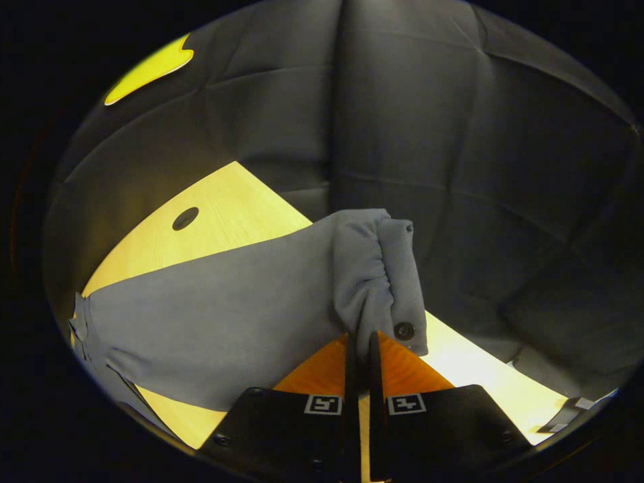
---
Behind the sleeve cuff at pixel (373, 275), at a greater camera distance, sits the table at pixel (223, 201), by 15 cm.
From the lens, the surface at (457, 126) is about 25 cm away.
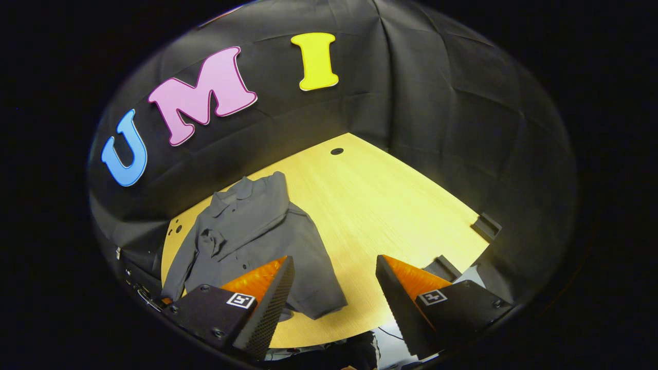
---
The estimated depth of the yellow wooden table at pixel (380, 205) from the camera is 39 cm.
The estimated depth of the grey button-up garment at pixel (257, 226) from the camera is 42 cm.
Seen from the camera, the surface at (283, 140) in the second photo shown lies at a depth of 64 cm.
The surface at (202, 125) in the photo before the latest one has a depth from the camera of 31 cm.
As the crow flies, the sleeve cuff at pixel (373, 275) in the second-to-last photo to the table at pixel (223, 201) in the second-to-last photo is 26 cm.
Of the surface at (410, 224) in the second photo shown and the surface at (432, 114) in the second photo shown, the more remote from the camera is the surface at (432, 114) in the second photo shown.
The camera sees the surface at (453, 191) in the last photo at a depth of 63 cm.
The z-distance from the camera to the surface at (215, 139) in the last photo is 47 cm.
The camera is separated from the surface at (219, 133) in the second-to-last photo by 35 cm.
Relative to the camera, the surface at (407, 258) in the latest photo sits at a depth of 27 cm.
